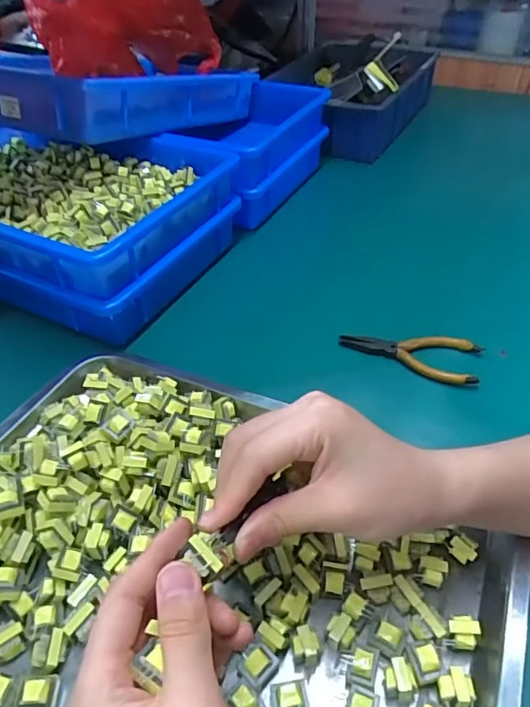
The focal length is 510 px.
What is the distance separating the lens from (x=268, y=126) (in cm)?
80.5

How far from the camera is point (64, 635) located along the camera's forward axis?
0.990 feet

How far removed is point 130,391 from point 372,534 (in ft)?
0.748

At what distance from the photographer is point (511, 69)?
99.7cm

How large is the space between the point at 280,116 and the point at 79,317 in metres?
0.496

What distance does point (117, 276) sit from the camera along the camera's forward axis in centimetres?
46.4

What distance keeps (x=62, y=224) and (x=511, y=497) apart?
0.464 meters

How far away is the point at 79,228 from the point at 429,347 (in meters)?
0.368

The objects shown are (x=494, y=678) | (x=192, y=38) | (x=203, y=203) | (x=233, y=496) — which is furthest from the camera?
(x=192, y=38)

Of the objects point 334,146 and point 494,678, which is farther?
point 334,146

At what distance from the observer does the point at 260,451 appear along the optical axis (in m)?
0.252

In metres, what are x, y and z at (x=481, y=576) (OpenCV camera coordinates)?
(0.139, 0.142, 0.333)

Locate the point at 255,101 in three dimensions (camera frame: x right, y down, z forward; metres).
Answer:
(-0.014, -0.390, 0.782)

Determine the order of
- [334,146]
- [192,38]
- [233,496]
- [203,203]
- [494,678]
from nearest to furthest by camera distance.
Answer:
[233,496] < [494,678] < [203,203] < [192,38] < [334,146]

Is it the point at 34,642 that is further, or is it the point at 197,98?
the point at 197,98

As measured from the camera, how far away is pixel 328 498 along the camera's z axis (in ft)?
0.844

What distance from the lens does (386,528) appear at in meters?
0.259

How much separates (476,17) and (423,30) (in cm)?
10.6

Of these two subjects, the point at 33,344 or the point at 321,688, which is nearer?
the point at 321,688

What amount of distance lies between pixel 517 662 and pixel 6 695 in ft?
0.902

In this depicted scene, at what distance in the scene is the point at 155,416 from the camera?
0.398 meters

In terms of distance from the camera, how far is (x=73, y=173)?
0.592 meters

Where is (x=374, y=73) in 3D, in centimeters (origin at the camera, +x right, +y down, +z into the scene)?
(18.1, -46.4, 83.5)
